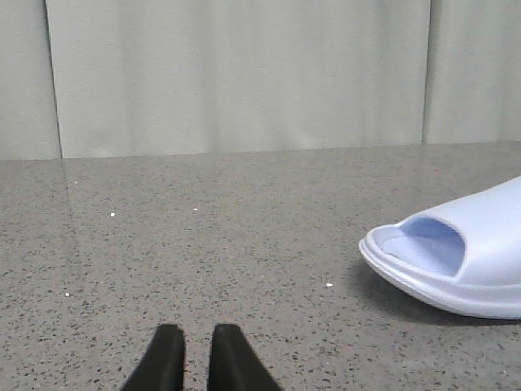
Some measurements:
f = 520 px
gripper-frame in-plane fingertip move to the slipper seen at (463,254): 0.15 m to the right and 0.06 m down.
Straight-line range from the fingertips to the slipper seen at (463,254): 0.24 m.
